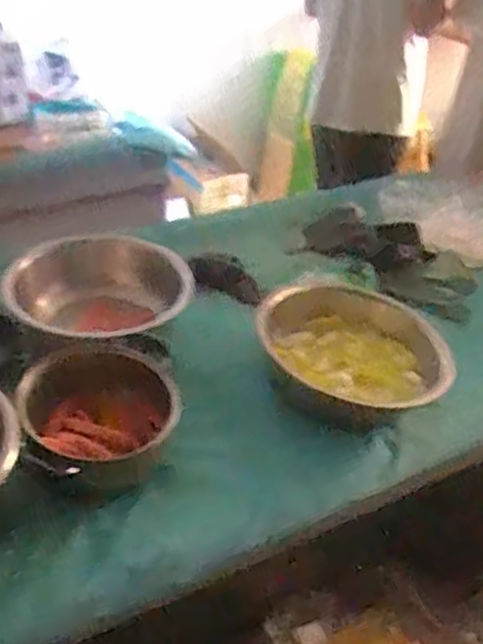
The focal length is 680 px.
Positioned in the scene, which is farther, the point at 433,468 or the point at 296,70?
the point at 296,70

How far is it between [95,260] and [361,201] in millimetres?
736

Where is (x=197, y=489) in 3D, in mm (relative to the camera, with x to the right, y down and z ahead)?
(-66, 252, 1001)

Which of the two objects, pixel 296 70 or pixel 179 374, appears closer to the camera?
pixel 179 374

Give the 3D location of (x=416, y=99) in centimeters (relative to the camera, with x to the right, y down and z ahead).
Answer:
(46.1, -58.5, 193.1)

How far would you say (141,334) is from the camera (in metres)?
1.145

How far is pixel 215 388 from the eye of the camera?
45.80 inches

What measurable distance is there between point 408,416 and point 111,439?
1.663 feet

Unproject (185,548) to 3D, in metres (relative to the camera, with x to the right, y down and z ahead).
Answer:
(-0.080, 0.322, 0.938)

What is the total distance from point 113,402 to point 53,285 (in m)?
0.380

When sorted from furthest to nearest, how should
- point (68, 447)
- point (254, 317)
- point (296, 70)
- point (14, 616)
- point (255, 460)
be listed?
point (296, 70)
point (254, 317)
point (255, 460)
point (68, 447)
point (14, 616)

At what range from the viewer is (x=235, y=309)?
1263 mm

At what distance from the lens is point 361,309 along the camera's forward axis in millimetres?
1323

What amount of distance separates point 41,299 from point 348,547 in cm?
76.0

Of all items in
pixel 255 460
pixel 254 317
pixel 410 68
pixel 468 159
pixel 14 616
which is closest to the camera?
pixel 14 616

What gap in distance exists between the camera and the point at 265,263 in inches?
65.85

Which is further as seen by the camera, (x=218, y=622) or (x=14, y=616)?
(x=218, y=622)

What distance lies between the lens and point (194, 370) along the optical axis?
1.152 meters

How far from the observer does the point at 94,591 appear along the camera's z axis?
0.883m

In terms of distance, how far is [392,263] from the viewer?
63.56 inches

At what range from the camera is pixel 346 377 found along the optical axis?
122.6 cm

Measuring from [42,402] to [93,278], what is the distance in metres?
0.384

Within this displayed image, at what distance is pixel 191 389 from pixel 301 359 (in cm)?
22.9
